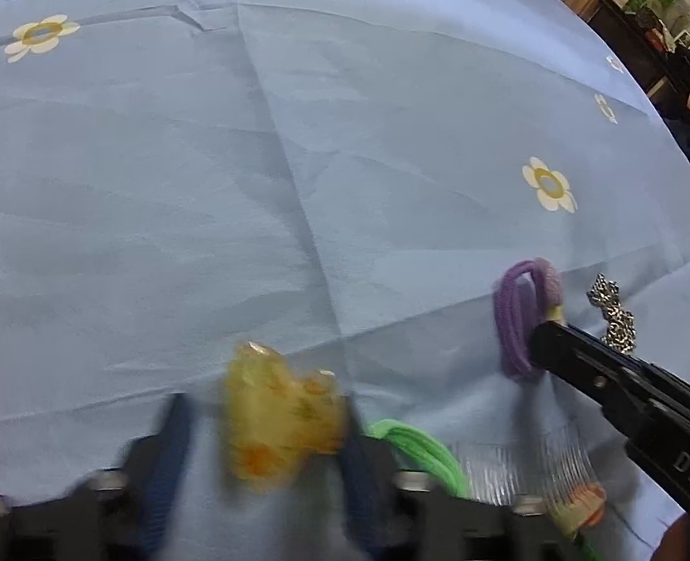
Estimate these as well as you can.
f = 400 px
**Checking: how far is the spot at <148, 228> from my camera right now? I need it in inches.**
~5.1 inches

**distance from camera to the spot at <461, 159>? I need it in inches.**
~8.3 inches

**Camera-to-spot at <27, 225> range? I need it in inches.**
~4.4 inches

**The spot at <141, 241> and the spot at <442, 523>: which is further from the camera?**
the spot at <141, 241>

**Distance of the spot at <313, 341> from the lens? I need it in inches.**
~5.4 inches

